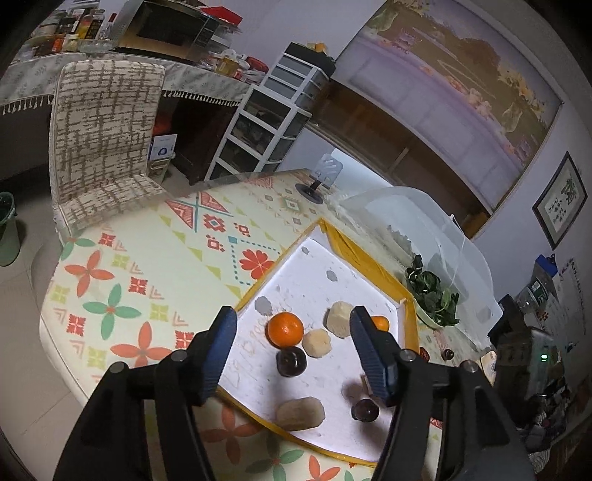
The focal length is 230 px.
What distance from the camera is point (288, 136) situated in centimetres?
138.8

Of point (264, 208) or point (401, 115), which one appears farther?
point (401, 115)

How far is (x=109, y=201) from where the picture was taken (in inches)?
20.62

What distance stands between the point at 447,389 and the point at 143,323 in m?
0.204

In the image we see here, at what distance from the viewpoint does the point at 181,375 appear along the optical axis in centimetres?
6.5

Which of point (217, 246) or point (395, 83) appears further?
point (395, 83)

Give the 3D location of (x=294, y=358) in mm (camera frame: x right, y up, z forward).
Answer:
(0, -93, 182)

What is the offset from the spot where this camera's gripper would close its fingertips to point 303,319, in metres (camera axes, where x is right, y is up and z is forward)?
(0.011, -0.044, 0.121)

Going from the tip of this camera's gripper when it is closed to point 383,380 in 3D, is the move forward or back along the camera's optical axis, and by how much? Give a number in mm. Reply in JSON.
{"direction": "back", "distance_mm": 60}

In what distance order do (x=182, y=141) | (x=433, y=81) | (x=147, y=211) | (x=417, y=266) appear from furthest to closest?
(x=182, y=141)
(x=433, y=81)
(x=417, y=266)
(x=147, y=211)

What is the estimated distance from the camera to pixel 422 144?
1.279 m

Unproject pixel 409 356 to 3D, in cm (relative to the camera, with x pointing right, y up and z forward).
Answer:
(4.6, -4.2, 7.4)

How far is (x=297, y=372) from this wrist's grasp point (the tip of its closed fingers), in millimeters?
87

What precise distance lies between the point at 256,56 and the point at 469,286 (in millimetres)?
2041

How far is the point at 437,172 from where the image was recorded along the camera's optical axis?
130.2 centimetres

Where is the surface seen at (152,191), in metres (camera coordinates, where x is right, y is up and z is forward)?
(-0.497, 0.209, 0.669)

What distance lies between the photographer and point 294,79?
1.127 metres

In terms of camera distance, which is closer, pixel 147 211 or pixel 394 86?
pixel 147 211

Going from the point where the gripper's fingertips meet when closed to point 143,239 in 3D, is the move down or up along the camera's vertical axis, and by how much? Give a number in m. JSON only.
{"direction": "up", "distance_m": 0.047}

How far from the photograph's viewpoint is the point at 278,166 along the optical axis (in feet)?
5.333

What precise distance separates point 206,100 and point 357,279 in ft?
4.214

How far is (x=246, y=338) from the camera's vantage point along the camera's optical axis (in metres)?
0.196

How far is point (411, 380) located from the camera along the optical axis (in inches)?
2.44

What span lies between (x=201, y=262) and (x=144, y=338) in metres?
0.108

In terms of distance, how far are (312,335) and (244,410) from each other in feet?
0.369

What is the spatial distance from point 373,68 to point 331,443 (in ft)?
5.797

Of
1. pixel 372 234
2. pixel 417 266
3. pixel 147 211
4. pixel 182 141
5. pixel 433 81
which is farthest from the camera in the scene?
pixel 182 141
